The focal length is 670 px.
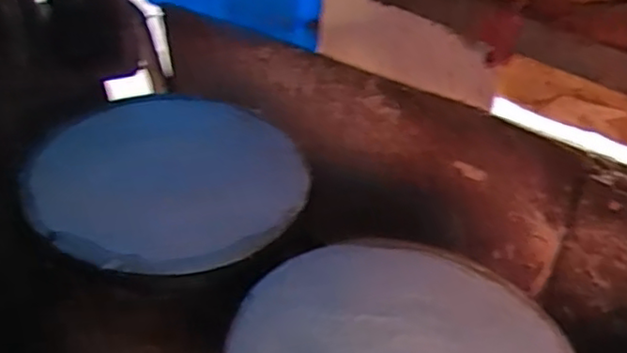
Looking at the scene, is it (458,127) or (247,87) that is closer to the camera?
(458,127)

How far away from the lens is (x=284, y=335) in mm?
704

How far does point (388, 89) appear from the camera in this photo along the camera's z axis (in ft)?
3.45

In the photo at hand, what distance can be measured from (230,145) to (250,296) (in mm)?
266

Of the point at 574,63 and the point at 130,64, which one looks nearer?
the point at 574,63

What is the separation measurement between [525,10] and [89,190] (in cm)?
59.2

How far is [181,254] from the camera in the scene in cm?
79.5

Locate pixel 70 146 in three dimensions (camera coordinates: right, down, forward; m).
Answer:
(-0.330, -0.040, 0.910)

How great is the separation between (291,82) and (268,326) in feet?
1.80

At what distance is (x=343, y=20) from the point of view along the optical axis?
104.3 cm

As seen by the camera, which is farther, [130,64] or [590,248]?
[130,64]

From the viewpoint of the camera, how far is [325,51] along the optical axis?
1147 millimetres

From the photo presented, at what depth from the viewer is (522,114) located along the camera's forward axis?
948mm

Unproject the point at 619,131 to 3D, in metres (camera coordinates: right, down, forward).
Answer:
(0.401, -0.058, 0.876)

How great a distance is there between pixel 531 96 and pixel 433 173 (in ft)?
0.70

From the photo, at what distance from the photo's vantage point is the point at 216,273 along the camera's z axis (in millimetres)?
796

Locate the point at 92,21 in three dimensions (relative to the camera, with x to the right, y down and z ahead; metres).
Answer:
(-0.369, -0.259, 1.116)

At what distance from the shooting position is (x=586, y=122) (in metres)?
0.89

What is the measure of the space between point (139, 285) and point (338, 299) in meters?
0.24

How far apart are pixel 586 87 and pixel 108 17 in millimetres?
752

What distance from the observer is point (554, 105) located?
909 mm

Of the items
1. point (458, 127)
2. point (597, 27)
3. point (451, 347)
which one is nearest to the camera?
point (451, 347)

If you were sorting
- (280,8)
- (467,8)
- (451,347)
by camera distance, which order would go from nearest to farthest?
(451,347) → (467,8) → (280,8)
